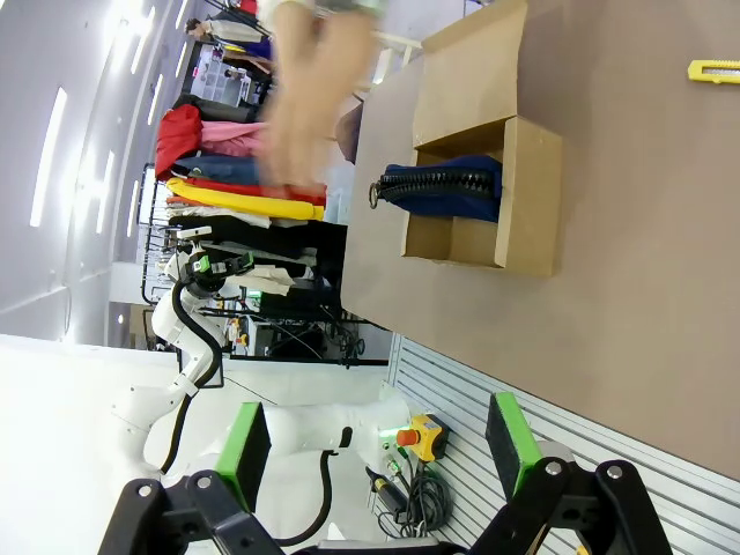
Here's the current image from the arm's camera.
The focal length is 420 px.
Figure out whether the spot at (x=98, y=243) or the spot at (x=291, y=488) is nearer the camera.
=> spot at (x=291, y=488)
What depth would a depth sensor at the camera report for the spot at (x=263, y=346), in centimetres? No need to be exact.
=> 336
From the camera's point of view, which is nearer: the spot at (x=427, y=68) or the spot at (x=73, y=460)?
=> spot at (x=427, y=68)
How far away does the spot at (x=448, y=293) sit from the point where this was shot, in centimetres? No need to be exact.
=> 69
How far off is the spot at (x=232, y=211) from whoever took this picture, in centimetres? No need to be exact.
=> 188
